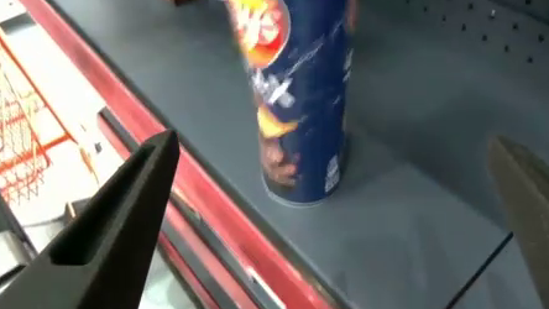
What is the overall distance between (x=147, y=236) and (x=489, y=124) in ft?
1.126

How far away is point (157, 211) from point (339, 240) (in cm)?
21.1

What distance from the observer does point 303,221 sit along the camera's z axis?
0.311 m

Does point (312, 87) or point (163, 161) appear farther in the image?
point (312, 87)

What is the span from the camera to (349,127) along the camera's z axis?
368mm

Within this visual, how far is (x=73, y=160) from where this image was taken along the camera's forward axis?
1.293 meters

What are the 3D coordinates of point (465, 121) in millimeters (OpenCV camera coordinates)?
(176, -30, 358)

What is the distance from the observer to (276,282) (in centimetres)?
31.6

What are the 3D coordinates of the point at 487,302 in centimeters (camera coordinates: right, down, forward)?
(14.4, 9.9, 26.0)

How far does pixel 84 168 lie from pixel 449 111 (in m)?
1.227

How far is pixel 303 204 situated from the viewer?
31.7 cm

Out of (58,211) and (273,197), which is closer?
(273,197)

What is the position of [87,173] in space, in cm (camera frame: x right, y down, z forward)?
(-59.2, 6.2, 134.3)

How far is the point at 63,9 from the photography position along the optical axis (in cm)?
54.4

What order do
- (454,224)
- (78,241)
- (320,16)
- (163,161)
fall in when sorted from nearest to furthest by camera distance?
(78,241) → (163,161) → (320,16) → (454,224)

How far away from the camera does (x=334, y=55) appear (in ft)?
0.713

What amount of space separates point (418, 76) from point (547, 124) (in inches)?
4.93

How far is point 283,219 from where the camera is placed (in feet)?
1.033

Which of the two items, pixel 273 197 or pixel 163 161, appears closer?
pixel 163 161

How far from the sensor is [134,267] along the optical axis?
0.093 metres

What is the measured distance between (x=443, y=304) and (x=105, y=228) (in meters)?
0.243

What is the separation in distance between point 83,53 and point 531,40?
1.608ft

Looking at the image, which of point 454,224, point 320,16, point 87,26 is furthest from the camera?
point 87,26
